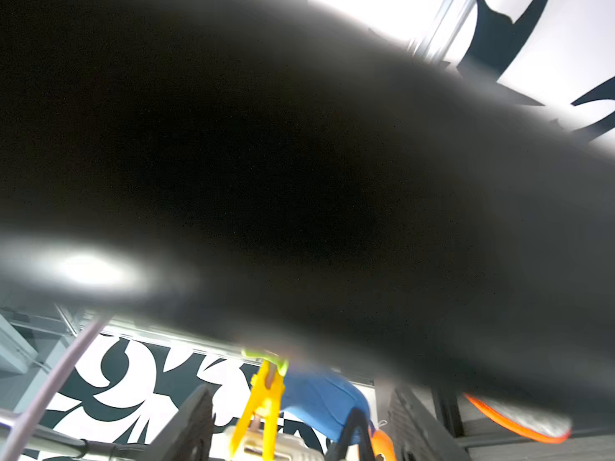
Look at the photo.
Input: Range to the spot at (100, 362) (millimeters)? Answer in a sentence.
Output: In this image, the depth of the spot at (100, 362) is roughly 767 millimeters.
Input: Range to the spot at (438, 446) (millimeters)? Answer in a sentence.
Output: In this image, the depth of the spot at (438, 446) is roughly 66 millimeters.
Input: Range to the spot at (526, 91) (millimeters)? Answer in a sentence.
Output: In this image, the depth of the spot at (526, 91) is roughly 331 millimeters.
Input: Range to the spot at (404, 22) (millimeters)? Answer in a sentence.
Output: In this image, the depth of the spot at (404, 22) is roughly 290 millimeters.
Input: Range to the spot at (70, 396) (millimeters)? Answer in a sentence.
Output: In this image, the depth of the spot at (70, 396) is roughly 704 millimeters.
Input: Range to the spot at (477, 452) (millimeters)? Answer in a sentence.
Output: In this image, the depth of the spot at (477, 452) is roughly 535 millimeters.
